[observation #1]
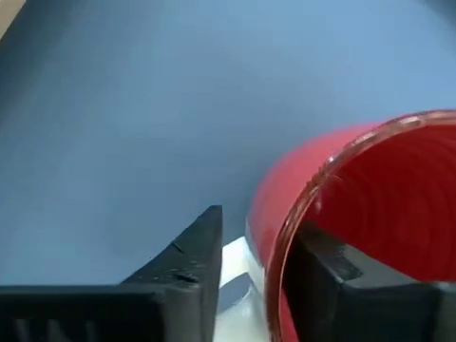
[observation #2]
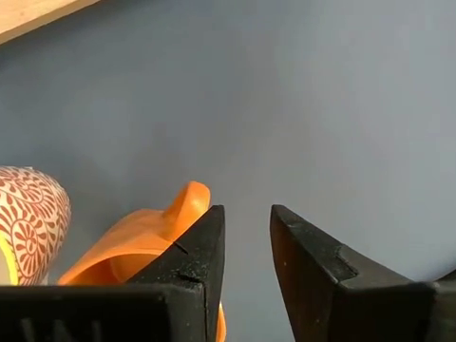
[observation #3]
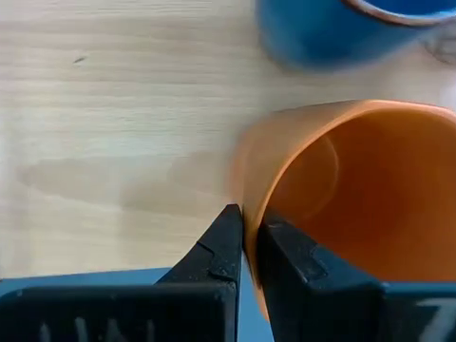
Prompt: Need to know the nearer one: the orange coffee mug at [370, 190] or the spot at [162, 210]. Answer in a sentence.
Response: The closer one is the orange coffee mug at [370, 190].

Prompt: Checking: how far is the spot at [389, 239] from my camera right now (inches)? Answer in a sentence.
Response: The camera is 5.7 in from the spot at [389, 239].

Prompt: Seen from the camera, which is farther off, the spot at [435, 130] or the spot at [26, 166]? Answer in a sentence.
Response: I think the spot at [26, 166].

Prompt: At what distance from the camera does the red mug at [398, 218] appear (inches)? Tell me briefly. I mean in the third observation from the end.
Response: Approximately 5.9 in.

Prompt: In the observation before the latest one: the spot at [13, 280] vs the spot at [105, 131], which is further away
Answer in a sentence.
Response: The spot at [105, 131] lies farther out.

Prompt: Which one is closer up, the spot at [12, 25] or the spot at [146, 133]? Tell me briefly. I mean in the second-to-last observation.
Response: Looks like the spot at [12, 25].

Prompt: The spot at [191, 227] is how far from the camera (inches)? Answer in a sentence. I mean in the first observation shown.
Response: That's 3.3 in.

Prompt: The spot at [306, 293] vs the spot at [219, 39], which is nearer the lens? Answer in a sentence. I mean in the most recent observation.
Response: I'd say the spot at [306, 293].

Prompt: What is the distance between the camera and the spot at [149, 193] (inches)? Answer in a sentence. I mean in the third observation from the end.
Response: I'd say 6.8 in.

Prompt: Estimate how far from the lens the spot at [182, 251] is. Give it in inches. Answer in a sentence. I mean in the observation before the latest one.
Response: The camera is 2.8 in from the spot at [182, 251].

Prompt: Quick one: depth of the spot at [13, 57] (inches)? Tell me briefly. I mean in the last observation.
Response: Close to 7.3 in.

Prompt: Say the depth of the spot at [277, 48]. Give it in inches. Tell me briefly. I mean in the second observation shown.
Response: 9.3 in.

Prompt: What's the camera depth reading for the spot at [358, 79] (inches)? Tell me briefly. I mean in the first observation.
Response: 7.2 in from the camera.

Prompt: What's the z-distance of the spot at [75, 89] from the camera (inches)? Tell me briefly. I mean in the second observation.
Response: Looks like 8.5 in.

